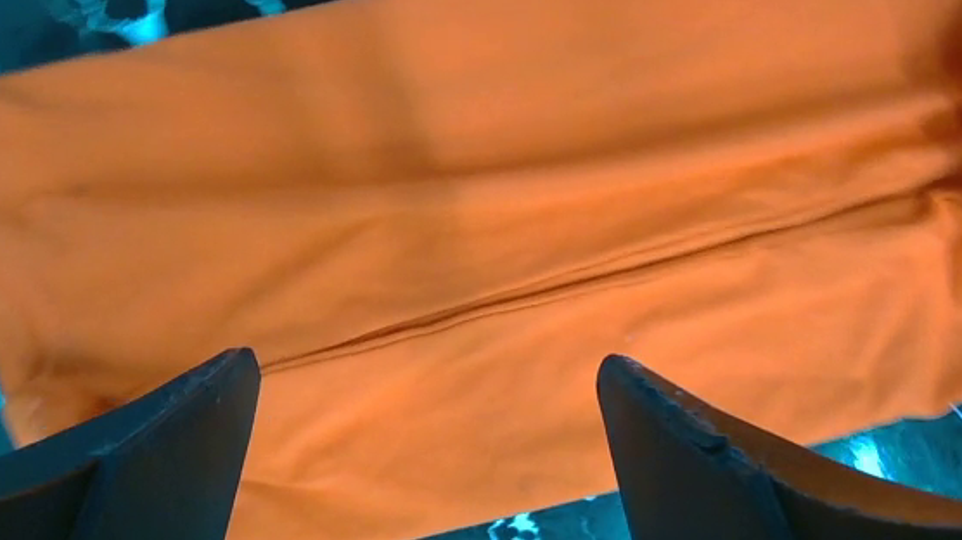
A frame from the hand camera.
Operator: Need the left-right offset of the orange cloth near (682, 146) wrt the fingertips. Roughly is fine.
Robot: My estimate is 9 centimeters right.
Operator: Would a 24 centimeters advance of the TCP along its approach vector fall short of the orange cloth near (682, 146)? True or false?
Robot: false
